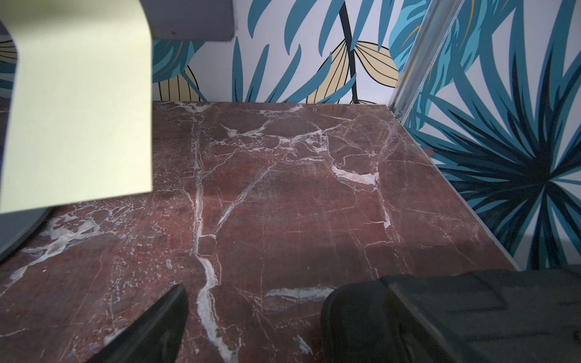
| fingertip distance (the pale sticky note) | 9.8 centimetres |
